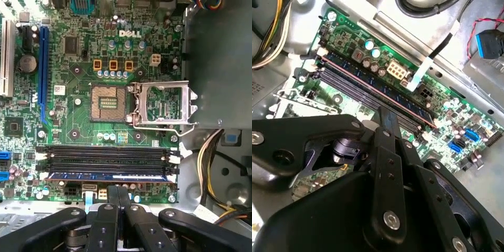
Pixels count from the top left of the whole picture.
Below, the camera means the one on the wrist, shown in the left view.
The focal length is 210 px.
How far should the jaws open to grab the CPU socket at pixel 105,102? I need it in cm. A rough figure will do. 4cm, roughly.
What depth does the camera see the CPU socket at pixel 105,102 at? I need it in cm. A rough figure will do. That's 25cm.
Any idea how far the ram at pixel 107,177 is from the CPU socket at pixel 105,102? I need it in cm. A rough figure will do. Close to 9cm.
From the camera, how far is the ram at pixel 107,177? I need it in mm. About 228mm from the camera.
